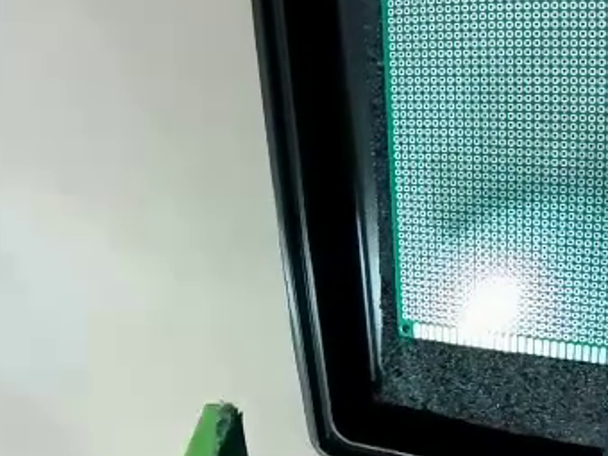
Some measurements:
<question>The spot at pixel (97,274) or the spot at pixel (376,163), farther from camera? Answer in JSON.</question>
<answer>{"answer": "spot at pixel (97,274)"}</answer>
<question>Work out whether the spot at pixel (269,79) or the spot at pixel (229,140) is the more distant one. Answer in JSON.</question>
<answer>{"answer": "spot at pixel (229,140)"}</answer>
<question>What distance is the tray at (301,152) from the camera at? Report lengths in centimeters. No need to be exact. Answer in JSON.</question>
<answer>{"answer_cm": 19}</answer>
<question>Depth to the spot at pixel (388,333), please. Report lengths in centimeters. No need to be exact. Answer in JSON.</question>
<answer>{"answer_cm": 22}</answer>
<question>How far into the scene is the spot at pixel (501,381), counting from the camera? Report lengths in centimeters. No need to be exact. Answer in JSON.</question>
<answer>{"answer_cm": 20}</answer>
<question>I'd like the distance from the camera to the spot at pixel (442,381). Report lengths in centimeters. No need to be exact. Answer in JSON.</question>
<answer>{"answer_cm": 21}</answer>
